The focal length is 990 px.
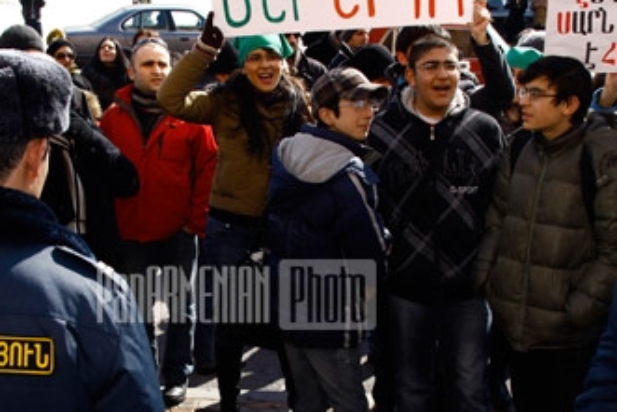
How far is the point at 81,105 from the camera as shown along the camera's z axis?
14.1 ft

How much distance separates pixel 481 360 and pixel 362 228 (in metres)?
0.88

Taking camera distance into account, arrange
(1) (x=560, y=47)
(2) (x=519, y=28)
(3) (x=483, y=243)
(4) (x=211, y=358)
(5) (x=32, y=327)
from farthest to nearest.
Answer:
(2) (x=519, y=28) → (4) (x=211, y=358) → (1) (x=560, y=47) → (3) (x=483, y=243) → (5) (x=32, y=327)

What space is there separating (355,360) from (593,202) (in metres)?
1.08

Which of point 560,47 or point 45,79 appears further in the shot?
point 560,47

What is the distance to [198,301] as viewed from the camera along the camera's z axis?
6.06 meters

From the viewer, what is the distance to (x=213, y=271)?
5199 mm

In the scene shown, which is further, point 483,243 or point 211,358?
point 211,358

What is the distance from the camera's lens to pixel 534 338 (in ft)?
12.6

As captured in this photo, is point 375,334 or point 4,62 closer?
point 4,62

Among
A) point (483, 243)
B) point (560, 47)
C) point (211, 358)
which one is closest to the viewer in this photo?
point (483, 243)

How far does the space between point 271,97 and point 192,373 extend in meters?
1.81

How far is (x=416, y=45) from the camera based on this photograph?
13.4 feet

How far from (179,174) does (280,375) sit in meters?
1.44

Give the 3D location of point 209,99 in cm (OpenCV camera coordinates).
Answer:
(-52, -55, 520)

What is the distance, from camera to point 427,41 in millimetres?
4070

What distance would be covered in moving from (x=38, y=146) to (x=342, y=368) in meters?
2.14

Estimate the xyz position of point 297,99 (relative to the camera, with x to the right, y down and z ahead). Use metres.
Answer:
(-0.06, -0.56, 5.32)

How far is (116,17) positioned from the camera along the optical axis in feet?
62.0

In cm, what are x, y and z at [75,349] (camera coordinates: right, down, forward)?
(-45, 28, 187)

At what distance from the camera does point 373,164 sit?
13.6 ft

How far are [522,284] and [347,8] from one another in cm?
146

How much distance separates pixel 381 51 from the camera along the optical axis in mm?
5859
